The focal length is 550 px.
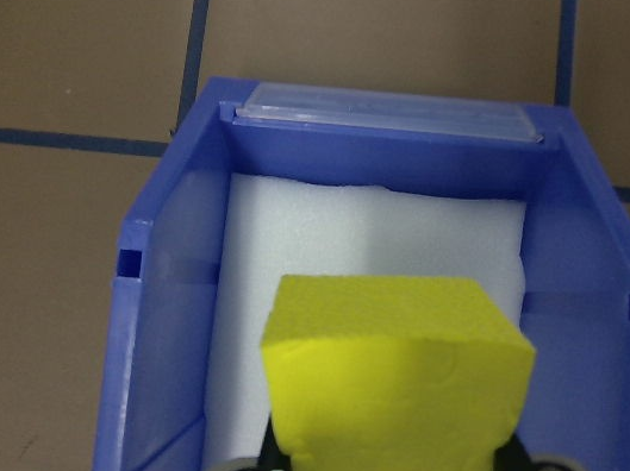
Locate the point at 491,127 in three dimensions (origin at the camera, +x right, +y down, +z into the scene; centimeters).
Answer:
(9.1, -5.6, 28.0)

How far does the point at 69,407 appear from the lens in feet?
1.128

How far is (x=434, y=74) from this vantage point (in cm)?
35.1

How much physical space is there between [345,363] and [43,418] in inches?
11.61

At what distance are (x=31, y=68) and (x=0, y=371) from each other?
0.636 ft

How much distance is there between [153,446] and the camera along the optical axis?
238 mm

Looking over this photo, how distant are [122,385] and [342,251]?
0.474 ft

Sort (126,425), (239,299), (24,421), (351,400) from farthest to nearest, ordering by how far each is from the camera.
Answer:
(24,421), (239,299), (126,425), (351,400)

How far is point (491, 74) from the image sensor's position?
348mm

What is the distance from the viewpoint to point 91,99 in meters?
0.361

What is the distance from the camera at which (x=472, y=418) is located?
0.124 meters

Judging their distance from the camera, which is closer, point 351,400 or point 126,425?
point 351,400

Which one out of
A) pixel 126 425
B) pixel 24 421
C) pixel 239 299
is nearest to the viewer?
pixel 126 425

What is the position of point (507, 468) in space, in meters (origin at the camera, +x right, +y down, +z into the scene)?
(0.045, 0.055, 0.128)

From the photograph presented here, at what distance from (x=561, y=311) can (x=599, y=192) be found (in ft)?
0.195

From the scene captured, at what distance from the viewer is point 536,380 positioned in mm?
279

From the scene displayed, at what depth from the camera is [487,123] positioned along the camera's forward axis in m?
0.282

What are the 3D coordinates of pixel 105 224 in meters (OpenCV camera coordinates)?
(-0.131, -0.007, 0.353)

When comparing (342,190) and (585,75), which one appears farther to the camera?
(585,75)

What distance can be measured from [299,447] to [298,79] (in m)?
0.273

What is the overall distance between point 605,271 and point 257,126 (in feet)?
0.578

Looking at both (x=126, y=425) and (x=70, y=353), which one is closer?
(x=126, y=425)

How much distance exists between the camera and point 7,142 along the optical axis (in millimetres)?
361
